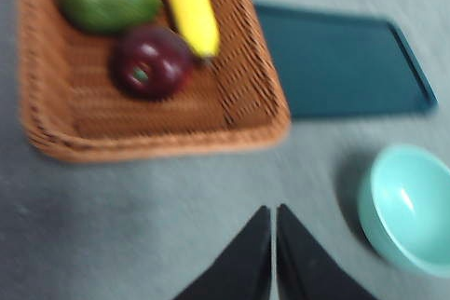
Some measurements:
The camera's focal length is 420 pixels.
Prompt: Would moving the gripper ahead by 9.8 cm carry its fingertips past the basket located at x=63, y=116?
Response: no

Prompt: left or right: which way must the basket located at x=63, y=116 shift to be centred horizontally in the frame?
Response: right

